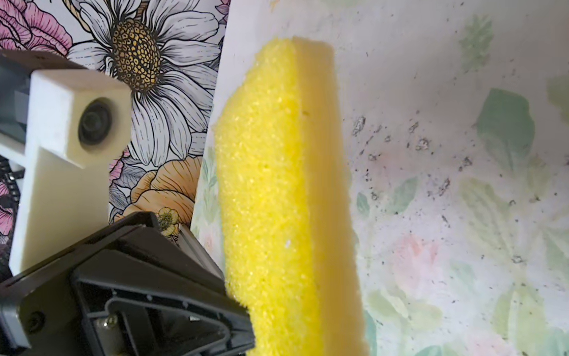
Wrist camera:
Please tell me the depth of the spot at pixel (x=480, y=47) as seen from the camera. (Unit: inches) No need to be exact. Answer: 10
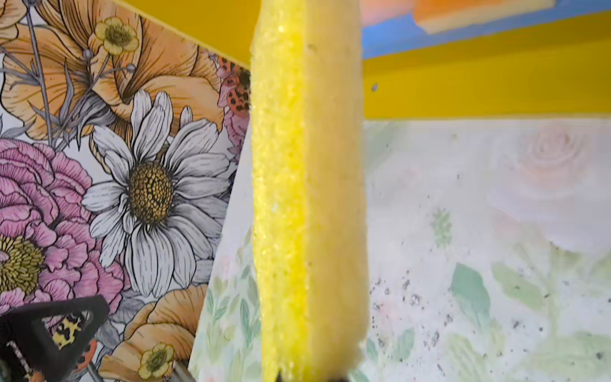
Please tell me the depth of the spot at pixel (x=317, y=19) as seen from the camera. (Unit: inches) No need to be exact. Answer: 3
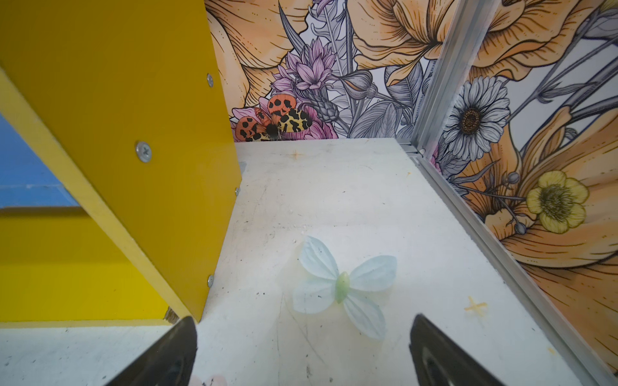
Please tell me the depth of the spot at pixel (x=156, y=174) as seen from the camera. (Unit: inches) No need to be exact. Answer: 5
